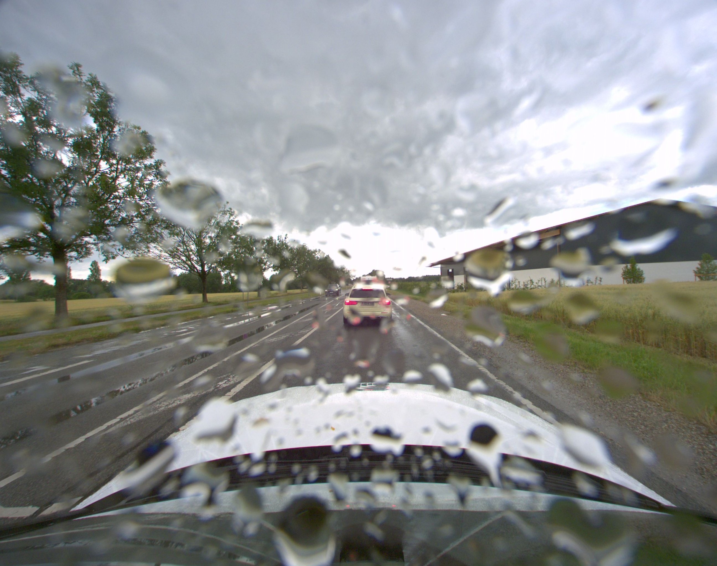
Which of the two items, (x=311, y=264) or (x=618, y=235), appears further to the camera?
(x=311, y=264)

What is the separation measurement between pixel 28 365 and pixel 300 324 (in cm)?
672

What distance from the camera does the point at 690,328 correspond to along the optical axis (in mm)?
6203

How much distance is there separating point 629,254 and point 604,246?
124 inches

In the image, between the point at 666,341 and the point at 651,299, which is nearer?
the point at 666,341

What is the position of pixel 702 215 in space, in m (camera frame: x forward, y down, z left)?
(32.66, -7.92, -41.22)

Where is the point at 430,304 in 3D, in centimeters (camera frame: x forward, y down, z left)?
(2067, 172, -515)

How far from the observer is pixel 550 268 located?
3554 centimetres

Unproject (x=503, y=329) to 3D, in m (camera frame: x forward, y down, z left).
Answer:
(8.53, 1.51, -4.46)

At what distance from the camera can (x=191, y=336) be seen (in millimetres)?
9148

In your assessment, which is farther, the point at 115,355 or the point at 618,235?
the point at 618,235

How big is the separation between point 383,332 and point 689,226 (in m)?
46.6

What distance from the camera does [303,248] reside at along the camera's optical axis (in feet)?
193

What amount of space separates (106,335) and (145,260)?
17.5 meters

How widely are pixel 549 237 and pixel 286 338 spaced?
39.4 meters

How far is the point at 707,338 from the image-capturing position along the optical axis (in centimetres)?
578

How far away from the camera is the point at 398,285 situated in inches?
2663

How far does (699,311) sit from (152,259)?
3647 cm

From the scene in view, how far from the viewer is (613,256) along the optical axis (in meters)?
32.8

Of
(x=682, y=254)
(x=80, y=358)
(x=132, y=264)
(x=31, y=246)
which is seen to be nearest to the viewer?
(x=80, y=358)

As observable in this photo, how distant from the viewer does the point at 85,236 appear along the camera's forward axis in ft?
48.6

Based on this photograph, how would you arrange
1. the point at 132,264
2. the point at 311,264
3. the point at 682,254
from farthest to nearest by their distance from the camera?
1. the point at 311,264
2. the point at 682,254
3. the point at 132,264

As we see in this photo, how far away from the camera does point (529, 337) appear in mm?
7069
